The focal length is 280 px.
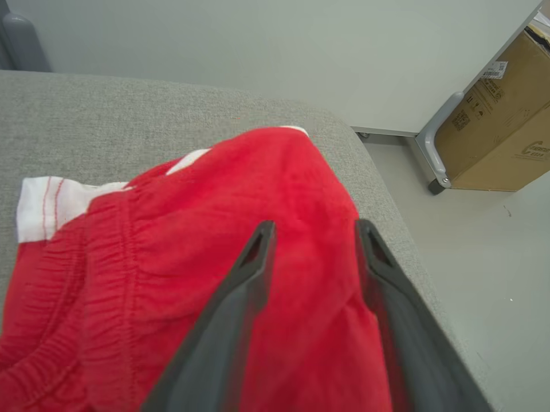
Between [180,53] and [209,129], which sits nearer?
[209,129]

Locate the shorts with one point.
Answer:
[167, 274]

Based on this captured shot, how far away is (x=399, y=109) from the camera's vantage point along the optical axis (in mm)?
714

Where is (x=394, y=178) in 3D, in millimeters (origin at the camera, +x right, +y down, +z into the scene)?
(357, -83, 809)

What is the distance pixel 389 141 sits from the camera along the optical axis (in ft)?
2.89

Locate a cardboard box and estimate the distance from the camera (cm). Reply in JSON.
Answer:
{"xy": [527, 121], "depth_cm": 59.2}

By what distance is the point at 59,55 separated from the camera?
47.7 cm

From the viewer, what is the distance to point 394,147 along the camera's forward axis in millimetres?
872

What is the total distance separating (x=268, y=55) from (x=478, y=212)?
756 millimetres

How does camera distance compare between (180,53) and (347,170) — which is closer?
(347,170)

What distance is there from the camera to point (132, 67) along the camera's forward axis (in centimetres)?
51.6

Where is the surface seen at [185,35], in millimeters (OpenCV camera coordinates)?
(-148, -283, 477)

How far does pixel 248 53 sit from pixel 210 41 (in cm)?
6.9

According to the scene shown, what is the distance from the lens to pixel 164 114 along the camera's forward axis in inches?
8.78

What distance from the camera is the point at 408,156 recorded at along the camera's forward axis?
867 millimetres

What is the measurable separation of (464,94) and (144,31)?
2.474ft

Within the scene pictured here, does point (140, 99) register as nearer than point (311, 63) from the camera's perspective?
Yes

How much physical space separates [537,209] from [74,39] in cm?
130.5

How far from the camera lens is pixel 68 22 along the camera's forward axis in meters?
0.43
